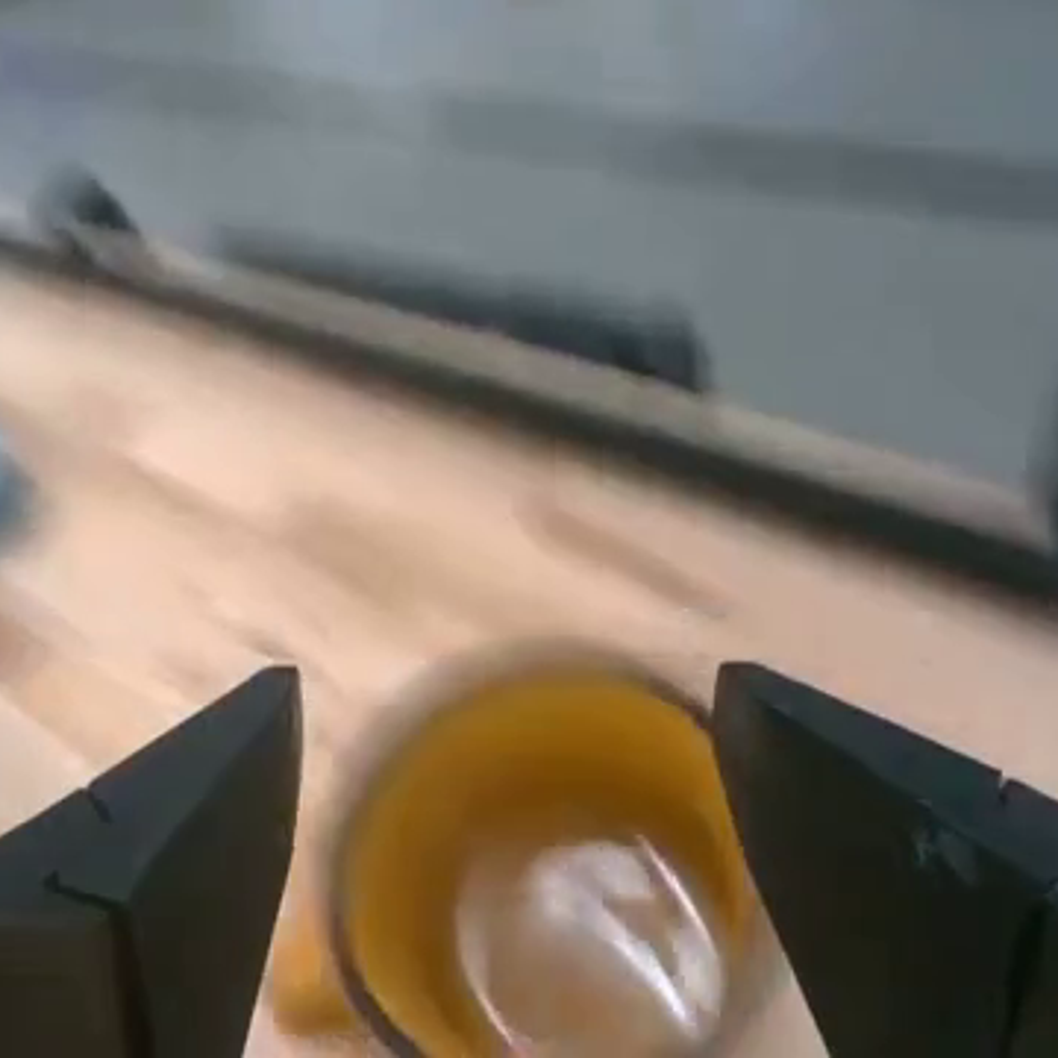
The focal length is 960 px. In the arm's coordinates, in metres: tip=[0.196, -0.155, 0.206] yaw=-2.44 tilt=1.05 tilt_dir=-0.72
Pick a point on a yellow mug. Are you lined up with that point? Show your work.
Yellow mug: at (548, 853)
Where the gripper would land if lowered straight down: (643, 1053)
Error right in the picture ≈ -0.024 m
Error up in the picture ≈ 0.062 m
Picture right, in the arm's axes = (cos(yaw), sin(yaw)) = (cos(-2.44), sin(-2.44)) = (-0.764, -0.645)
Picture up, in the arm's axes = (-sin(yaw), cos(yaw)) = (0.645, -0.764)
Move = error right · picture right + error up · picture up = -0.024 · (-0.764, -0.645) + 0.062 · (0.645, -0.764) = (0.058, -0.032) m
New position = tip + move = (0.196, -0.155) + (0.058, -0.032) = (0.254, -0.187) m
Length of the move = √(0.058² + (-0.032)²) = 0.066 m
Lined up (within 0.02 m)? 0.066 ≥ 0.02, so no
